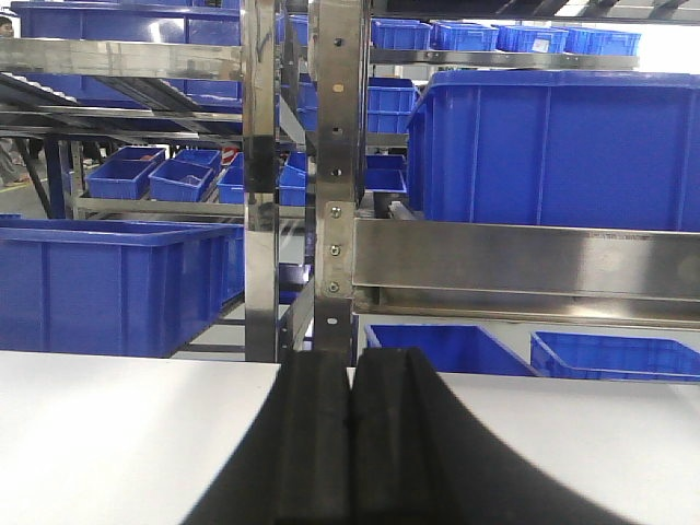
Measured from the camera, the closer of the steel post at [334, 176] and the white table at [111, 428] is the white table.
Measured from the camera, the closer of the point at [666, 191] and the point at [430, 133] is the point at [666, 191].
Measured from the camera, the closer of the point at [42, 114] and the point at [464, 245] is the point at [464, 245].
